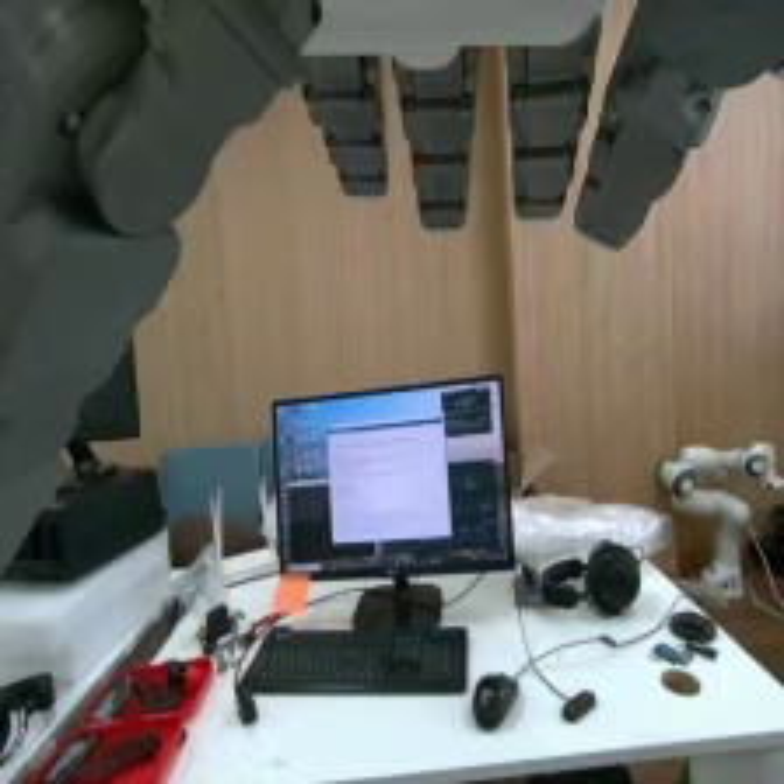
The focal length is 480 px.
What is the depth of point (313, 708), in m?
0.858
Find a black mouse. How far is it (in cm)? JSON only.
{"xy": [495, 698], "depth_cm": 78.3}
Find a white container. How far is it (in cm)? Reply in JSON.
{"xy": [68, 631], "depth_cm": 98.6}
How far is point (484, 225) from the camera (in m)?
2.627
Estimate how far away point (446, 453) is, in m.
1.067
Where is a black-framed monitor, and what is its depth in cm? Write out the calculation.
Pixel: (400, 484)
Edge pixels: (278, 513), (508, 498)
Size in the image = √((508 − 278)² + (513 − 498)²) = 230 px
Real size ≈ 52.9 cm
Depth = focal length × real size / size in the image = 480 × 52.9 / 230 = 110.4 cm
